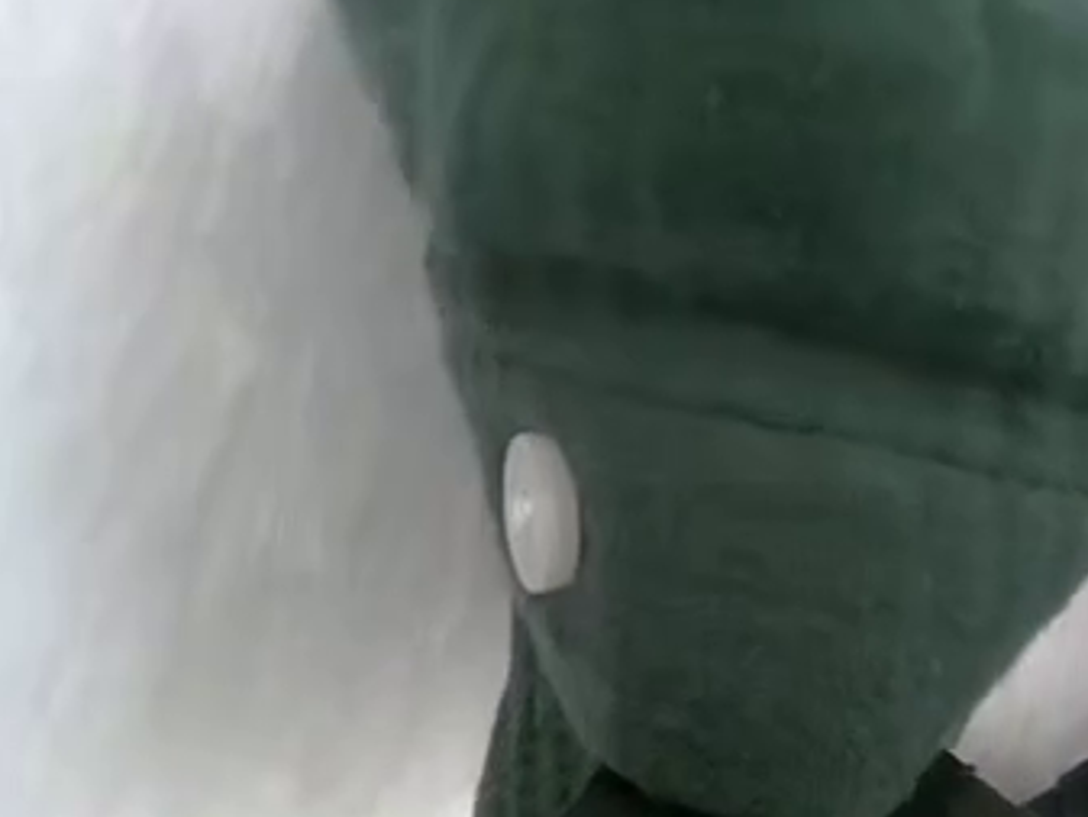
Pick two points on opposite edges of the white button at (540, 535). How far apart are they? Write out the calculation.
Actual size ≈ 1.2 cm
Endpoints: (540, 434), (540, 592)
Size in pixels = 592 − 434 = 158 px
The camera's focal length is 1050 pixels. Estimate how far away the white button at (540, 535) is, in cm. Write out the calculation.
Depth = focal length × actual size ÷ size in pixels = 1050 × 1.2 ÷ 158 = 8.0 cm
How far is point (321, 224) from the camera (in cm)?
22.6
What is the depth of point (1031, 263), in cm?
7.2
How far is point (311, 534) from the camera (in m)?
0.216
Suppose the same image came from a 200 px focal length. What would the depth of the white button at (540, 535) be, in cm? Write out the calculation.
Depth = focal length × actual size ÷ size in pixels = 200 × 1.2 ÷ 158 = 1.5 cm
